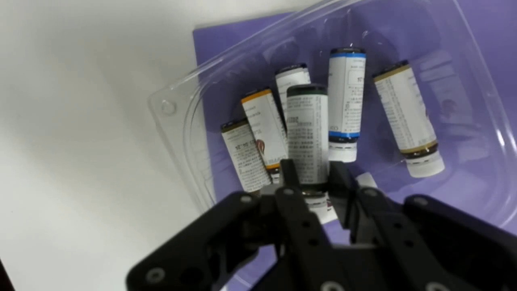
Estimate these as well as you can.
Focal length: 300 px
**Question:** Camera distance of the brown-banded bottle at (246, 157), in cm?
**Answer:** 22.2 cm

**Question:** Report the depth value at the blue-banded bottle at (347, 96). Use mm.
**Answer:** 200 mm

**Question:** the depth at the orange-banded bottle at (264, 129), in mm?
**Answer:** 215 mm

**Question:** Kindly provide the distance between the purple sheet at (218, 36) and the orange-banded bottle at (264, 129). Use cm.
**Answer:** 8.7 cm

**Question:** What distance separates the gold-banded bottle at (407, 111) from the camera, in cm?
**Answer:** 19.4 cm

